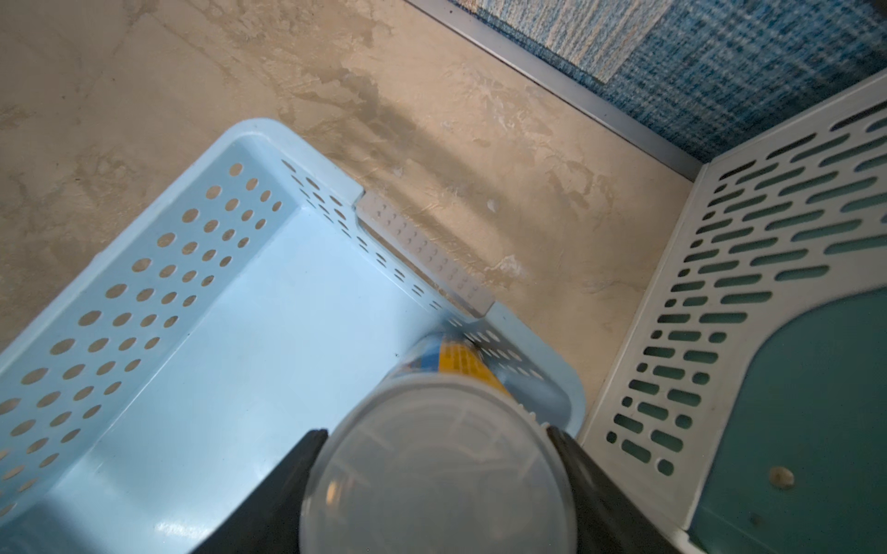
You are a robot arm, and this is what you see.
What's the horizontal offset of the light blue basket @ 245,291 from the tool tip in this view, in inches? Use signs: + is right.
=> -5.4
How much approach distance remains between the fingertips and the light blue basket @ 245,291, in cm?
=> 12.6
